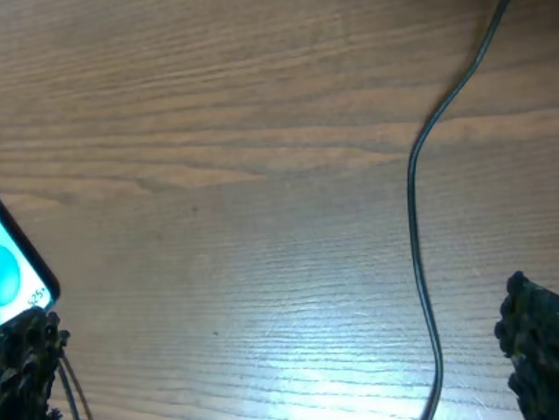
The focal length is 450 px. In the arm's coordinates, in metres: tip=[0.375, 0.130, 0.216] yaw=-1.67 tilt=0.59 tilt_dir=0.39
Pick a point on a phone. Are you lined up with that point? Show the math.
Phone: pixel (7, 277)
Going straight down, the gripper lands at: (359, 247)
Offset right in the image ≈ -0.298 m
Offset up in the image ≈ -0.036 m
Image right, in the arm's axes = (cos(yaw), sin(yaw)) = (cos(-1.67), sin(-1.67)) = (-0.099, -0.995)
Image up, in the arm's axes = (-sin(yaw), cos(yaw)) = (0.995, -0.099)
Move = offset right × image right + offset up × image up = -0.298 × (-0.099, -0.995) + (-0.036) × (0.995, -0.099) = (-0.006, 0.300) m
New position = tip + move = (0.375, 0.130) + (-0.006, 0.300) = (0.369, 0.430) m
Length of the move = √((-0.006)² + 0.300²) = 0.300 m
Lined up (within 0.02 m)? 0.300 ≥ 0.02, so no
